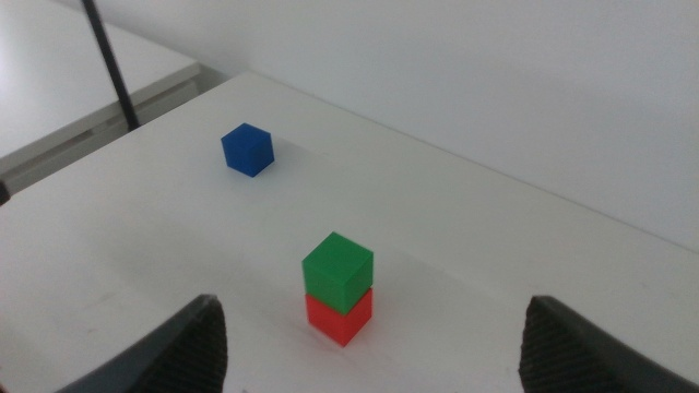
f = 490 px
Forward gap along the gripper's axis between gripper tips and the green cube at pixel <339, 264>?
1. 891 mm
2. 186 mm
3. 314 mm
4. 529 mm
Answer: 3
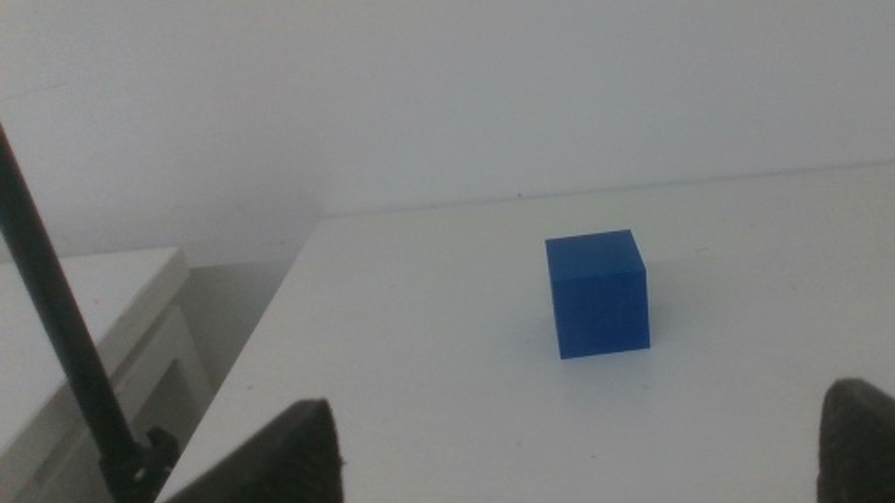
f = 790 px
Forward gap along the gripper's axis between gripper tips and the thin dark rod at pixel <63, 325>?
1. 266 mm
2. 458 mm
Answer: 1
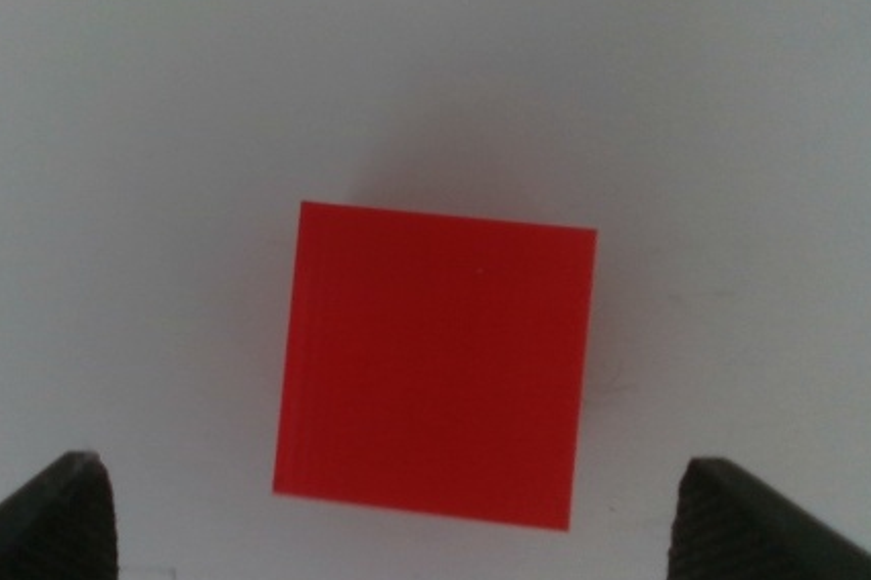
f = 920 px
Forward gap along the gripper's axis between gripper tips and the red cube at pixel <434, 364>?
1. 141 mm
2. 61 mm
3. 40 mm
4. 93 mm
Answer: 3
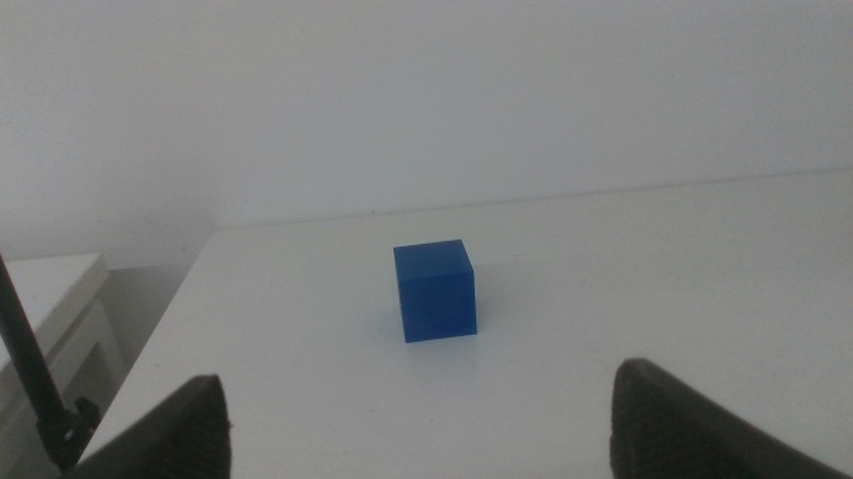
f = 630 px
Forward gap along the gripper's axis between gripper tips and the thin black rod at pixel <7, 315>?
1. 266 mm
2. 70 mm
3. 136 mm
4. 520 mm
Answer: 1
